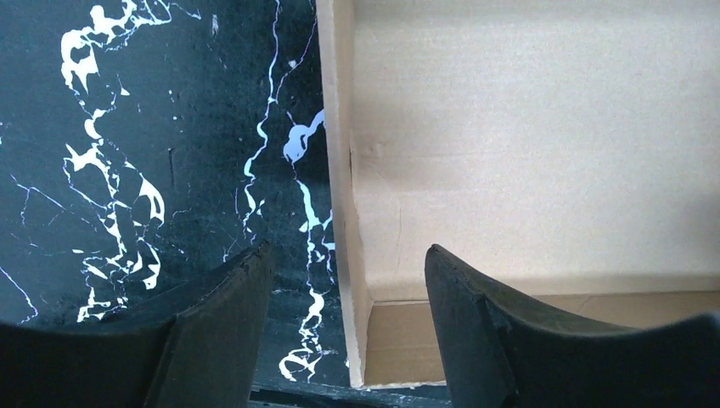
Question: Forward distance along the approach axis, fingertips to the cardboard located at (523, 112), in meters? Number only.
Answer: 0.067

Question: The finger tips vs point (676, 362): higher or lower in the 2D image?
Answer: Higher.

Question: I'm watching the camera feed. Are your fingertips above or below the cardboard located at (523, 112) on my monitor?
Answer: Below.

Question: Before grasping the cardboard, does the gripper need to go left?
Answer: No.

